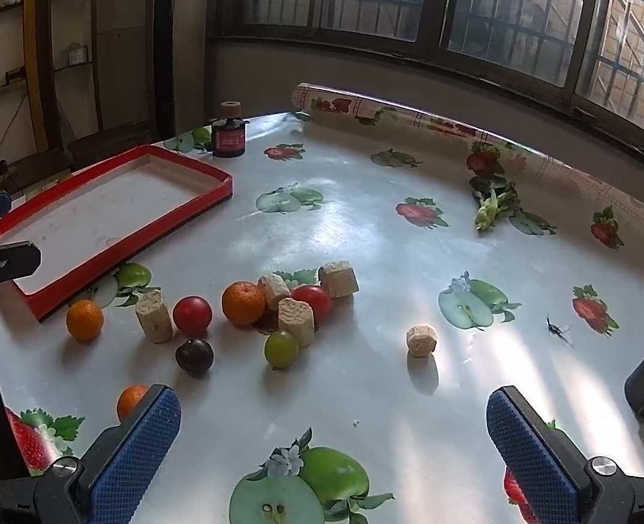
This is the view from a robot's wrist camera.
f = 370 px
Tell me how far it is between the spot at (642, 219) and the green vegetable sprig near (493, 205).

Approximately 33 cm.

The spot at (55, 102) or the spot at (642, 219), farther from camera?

The spot at (55, 102).

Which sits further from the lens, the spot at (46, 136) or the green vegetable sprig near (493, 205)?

The spot at (46, 136).

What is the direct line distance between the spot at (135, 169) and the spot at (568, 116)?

Approximately 131 cm.

